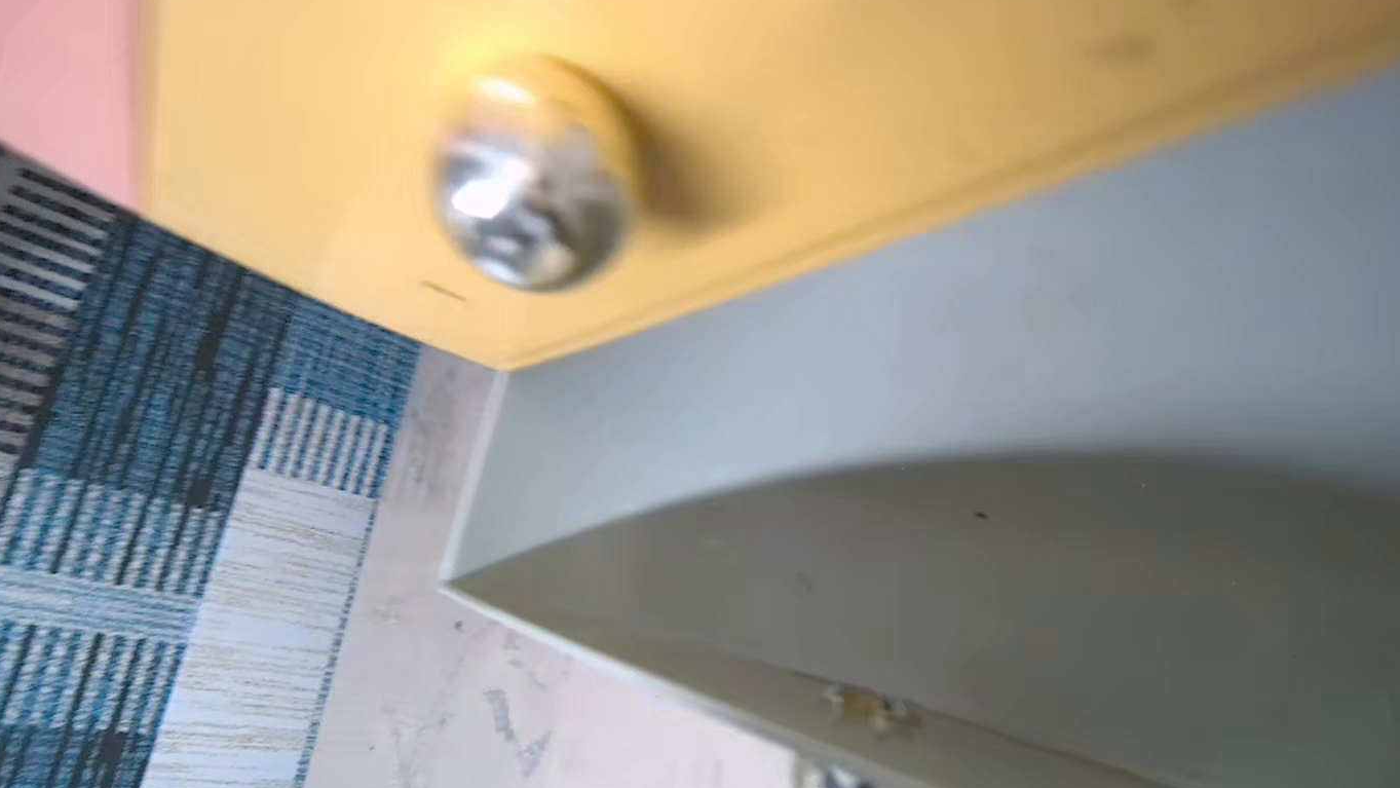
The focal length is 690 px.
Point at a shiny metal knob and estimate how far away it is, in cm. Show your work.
Pixel: (535, 153)
Opposite edges: (436, 174), (635, 174)
Size in pixels = 635 - 436 = 199 px
Real size ≈ 1.9 cm
Distance = focal length * real size / size in pixels = 690 * 1.9 / 199 = 6.6 cm
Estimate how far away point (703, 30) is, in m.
0.061
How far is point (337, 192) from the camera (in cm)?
9.9
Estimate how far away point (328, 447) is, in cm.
65.9
